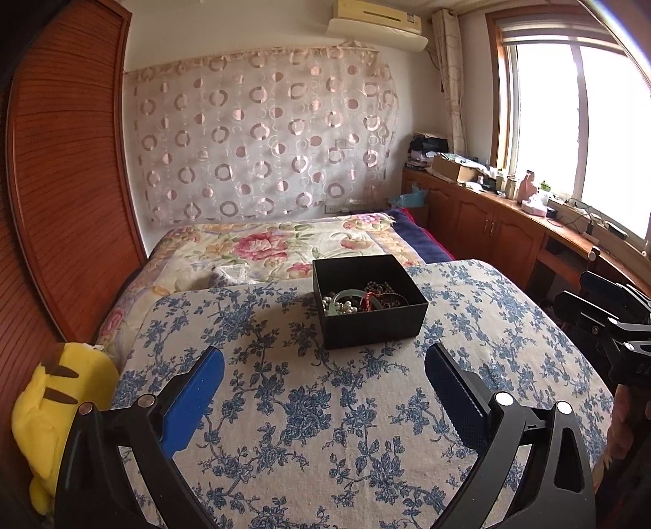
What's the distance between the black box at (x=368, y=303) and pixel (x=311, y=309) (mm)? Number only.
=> 85
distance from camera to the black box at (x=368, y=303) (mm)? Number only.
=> 336
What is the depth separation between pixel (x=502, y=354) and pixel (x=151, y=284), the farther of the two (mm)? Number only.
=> 500
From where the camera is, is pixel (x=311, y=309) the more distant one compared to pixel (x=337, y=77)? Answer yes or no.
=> no
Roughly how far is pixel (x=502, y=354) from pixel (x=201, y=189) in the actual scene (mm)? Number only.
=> 2176
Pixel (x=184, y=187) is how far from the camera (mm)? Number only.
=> 1767
